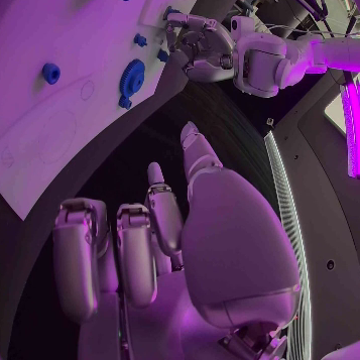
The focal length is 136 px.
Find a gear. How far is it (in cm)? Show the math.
Location: (131, 81)
Endpoints: (119, 105), (141, 61)
Apparent size = √((141 − 119)² + (105 − 61)²) = 49 px
Physical size ≈ 7.8 cm
Distance = focal length × physical size / apparent size = 136 × 7.8 / 49 = 21.6 cm
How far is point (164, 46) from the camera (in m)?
0.240
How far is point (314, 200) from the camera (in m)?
1.278
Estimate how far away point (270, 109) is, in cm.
250.5
